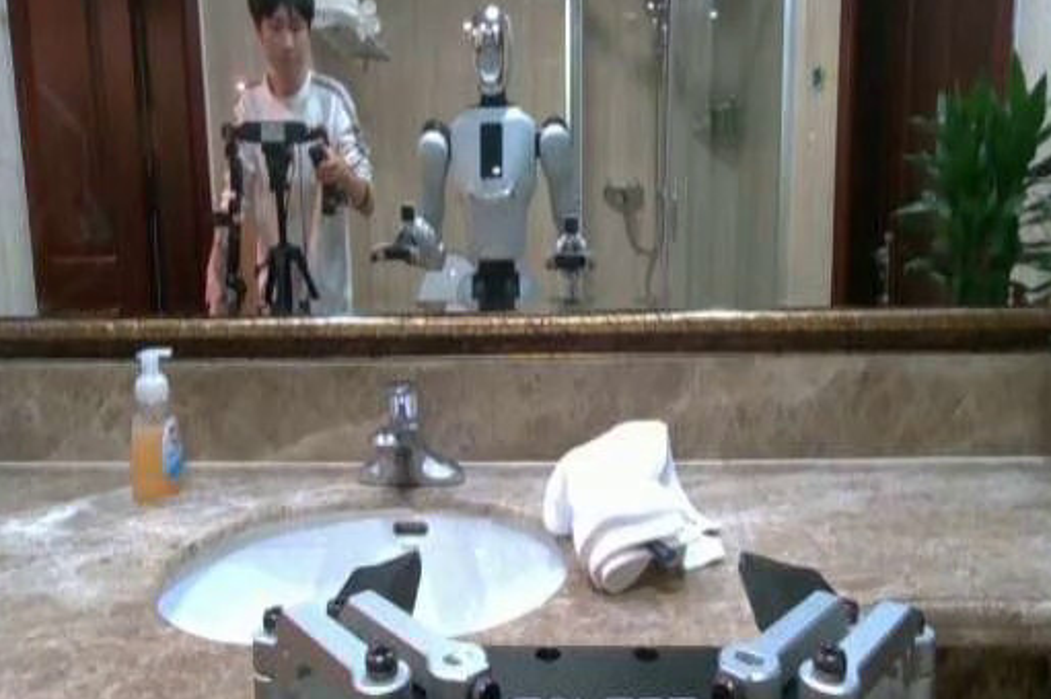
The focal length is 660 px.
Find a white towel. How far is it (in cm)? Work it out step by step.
Location: (615, 494)
Edges: (589, 442), (651, 563)
Size in the image = sqrt((651 - 589)^2 + (563 - 442)^2) = 136 px
Physical size ≈ 14.9 cm
Distance from the camera = focal length * physical size / size in the image = 660 * 14.9 / 136 = 72.3 cm
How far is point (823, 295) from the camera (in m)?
2.294
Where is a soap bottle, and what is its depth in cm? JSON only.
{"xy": [155, 434], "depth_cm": 91.3}
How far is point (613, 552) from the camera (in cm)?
66.1
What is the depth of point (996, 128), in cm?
102.7
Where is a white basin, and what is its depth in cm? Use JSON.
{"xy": [488, 568], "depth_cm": 76.7}
